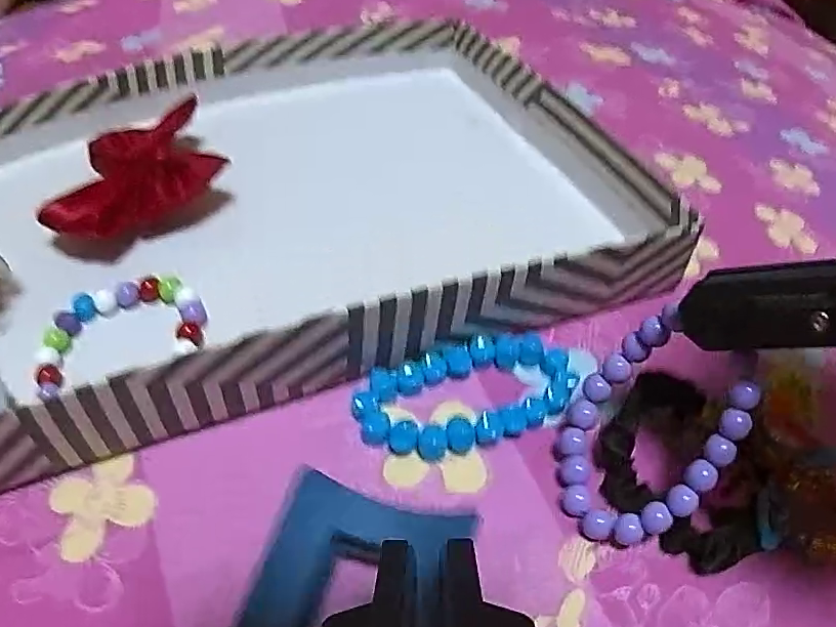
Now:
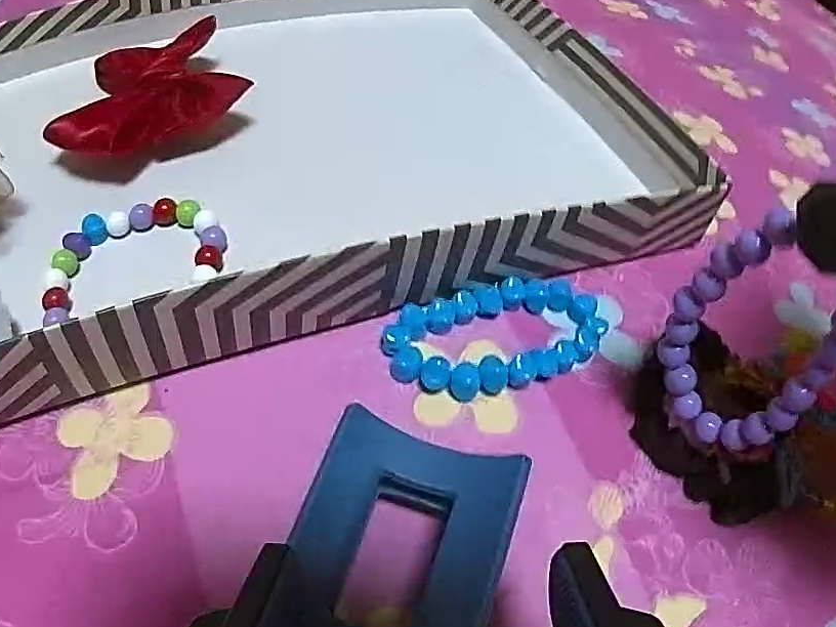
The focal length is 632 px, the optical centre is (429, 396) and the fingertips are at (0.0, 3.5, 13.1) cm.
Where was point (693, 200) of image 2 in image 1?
[662, 245]
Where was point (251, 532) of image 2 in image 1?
[222, 593]
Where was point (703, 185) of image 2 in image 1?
[673, 229]
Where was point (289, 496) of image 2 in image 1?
[261, 558]
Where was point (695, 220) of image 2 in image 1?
[669, 264]
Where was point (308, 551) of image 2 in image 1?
[263, 609]
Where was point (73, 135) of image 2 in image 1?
[63, 218]
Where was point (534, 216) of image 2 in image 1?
[493, 276]
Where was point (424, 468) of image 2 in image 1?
[380, 528]
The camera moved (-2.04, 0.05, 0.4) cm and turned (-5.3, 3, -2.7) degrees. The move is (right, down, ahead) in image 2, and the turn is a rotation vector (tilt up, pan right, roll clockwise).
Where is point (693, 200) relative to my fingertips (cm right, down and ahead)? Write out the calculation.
Same point in image 1: (662, 245)
Lens distortion: too large to triangulate
Depth ≈ 21.8 cm
Right of the camera ≈ 10.1 cm
Down from the camera ≈ -7.5 cm
From the fingertips = (right, down, depth) - fingertips = (10.1, -7.5, 21.8) - (0.0, 3.5, 13.1) = (10.1, -11.0, 8.7) cm
Between the fingers? no
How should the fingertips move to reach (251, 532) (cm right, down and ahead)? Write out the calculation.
Same point in image 1: (222, 593)
Lens distortion: too large to triangulate
Depth ≈ 16.3 cm
Right of the camera ≈ -4.8 cm
Down from the camera ≈ 3.7 cm
From the fingertips = (right, down, depth) - fingertips = (-4.8, 3.7, 16.3) - (0.0, 3.5, 13.1) = (-4.8, 0.2, 3.2) cm
Between the fingers? no
